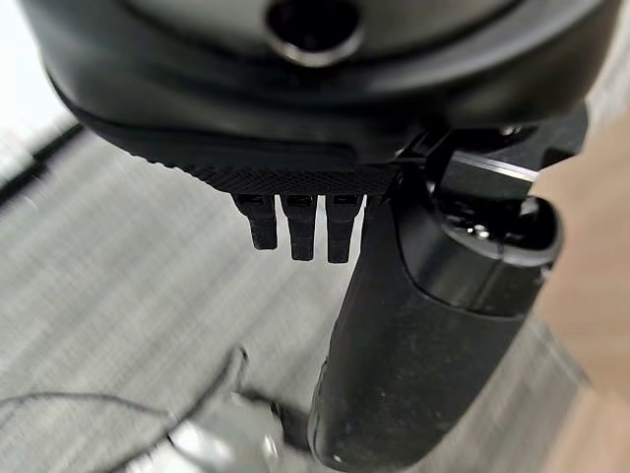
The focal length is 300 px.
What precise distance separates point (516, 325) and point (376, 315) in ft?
0.104

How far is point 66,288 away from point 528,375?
1.025m

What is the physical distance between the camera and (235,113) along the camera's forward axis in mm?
52

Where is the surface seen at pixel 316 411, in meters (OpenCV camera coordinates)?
(-0.005, 0.066, 0.120)

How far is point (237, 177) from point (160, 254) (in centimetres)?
60.5

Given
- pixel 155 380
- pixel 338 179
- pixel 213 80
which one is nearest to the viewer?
pixel 213 80

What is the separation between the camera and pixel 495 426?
2.267ft

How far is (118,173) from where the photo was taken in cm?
60.0

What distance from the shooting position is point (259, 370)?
0.595 m

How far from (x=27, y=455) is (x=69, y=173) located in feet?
1.698

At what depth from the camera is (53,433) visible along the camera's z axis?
1.702 ft

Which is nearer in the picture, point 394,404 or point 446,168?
point 446,168

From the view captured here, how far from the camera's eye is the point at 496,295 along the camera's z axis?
0.062 metres

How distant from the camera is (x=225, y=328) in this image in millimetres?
600

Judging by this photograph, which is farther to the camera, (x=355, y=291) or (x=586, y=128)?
(x=355, y=291)

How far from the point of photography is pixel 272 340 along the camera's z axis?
61.2 cm

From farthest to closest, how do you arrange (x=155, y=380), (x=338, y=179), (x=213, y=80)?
(x=155, y=380), (x=338, y=179), (x=213, y=80)

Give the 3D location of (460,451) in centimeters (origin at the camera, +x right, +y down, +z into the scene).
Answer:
(28.8, 44.8, 65.5)

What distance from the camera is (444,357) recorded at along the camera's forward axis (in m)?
0.075

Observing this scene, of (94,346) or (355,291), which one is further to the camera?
(94,346)

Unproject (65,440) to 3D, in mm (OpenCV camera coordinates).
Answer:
(-467, 341, 518)

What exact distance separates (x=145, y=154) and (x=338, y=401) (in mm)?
93

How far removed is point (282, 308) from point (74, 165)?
501 millimetres
